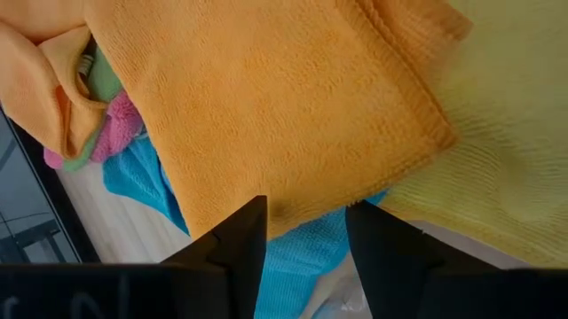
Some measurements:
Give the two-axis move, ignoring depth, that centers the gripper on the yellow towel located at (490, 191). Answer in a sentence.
It needs 6.7 cm to the right and 0.8 cm up.
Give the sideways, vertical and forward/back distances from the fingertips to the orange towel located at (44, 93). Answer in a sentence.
The fingertips need to go 20.3 cm to the left, 3.0 cm up and 13.5 cm forward.
